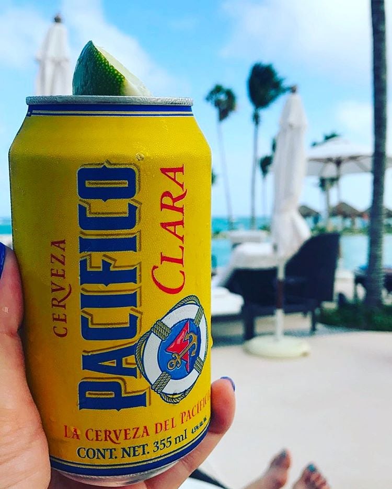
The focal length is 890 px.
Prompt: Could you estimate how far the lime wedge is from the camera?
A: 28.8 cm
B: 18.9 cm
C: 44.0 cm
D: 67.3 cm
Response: A

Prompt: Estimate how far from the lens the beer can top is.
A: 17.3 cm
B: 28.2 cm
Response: B

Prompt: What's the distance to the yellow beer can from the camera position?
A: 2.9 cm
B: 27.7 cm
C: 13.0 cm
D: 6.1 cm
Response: B

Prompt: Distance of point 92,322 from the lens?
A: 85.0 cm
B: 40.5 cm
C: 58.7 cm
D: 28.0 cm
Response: D

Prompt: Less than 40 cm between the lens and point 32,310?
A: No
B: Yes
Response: B

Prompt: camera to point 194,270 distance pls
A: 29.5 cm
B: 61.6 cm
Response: A

